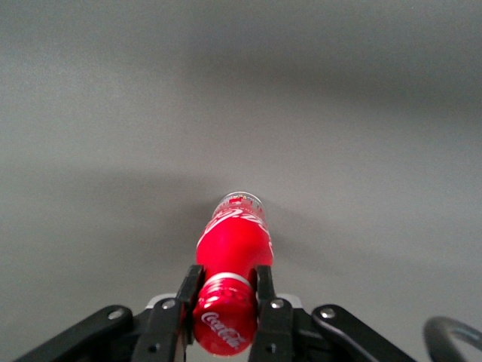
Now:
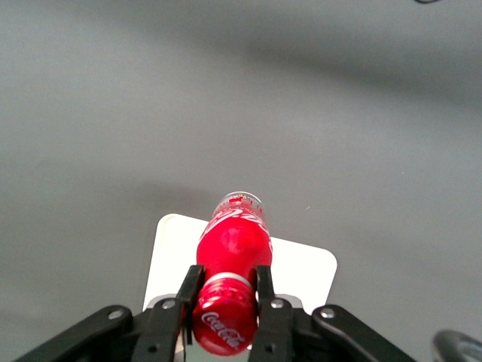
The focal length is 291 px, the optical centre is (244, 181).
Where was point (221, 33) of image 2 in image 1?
[135, 22]
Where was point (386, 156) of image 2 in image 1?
[472, 232]
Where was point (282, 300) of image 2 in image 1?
on the gripper
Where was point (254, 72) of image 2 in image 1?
[208, 92]
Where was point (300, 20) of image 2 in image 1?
out of view
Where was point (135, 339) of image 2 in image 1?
on the gripper
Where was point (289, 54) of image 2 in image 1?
[273, 53]
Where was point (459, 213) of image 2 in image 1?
out of view
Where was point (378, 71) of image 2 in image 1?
[447, 74]
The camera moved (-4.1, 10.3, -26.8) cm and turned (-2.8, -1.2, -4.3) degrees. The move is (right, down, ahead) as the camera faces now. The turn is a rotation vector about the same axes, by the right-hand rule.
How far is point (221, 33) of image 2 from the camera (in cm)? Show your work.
In image 1: (135, 22)
Lens distortion: small
With the camera's turn undone = (135, 22) rotated by (2.8, 1.2, 4.3) degrees = (152, -4)
Shift in x = 152 - 221 = -69 px
Pixels from centre = 152 - 244 = -92 px
Depth = (focal length × move right - pixels from centre × move ahead) / shift = (291 × (-4.1) - (-92) × (-26.8)) / (-69) = (-1193.1 - 2465.6) / (-69) = -3658.7 / (-69) = 53.0 cm
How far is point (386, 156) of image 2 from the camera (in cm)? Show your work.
In image 1: (472, 232)
Lens distortion: small
With the camera's turn undone = (472, 232) rotated by (2.8, 1.2, 4.3) degrees = (476, 235)
Shift in x = 476 - 386 = 90 px
Pixels from centre = 476 - 244 = 232 px
Depth = (focal length × move right - pixels from centre × move ahead) / shift = (291 × (-4.1) - 232 × (-26.8)) / 90 = (-1193.1 - (-6217.6)) / 90 = 5024.5 / 90 = 55.8 cm
